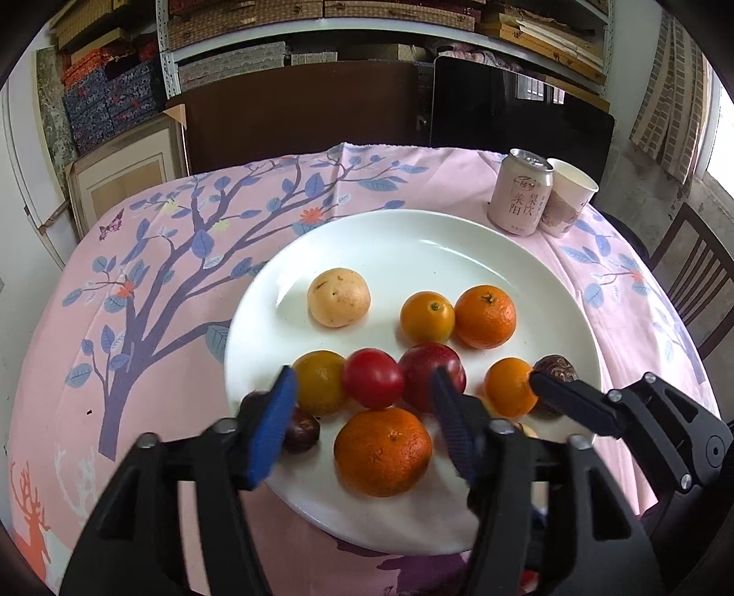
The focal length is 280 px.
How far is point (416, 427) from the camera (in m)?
0.12
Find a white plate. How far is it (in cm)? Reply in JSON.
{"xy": [403, 253], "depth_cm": 24.4}
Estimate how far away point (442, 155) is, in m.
0.41
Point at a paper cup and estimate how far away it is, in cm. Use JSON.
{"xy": [574, 189], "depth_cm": 23.2}
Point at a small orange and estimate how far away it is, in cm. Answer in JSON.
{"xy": [383, 449], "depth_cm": 11.0}
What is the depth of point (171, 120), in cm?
64.5
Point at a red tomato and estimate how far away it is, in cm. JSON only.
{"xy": [370, 375], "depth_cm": 13.1}
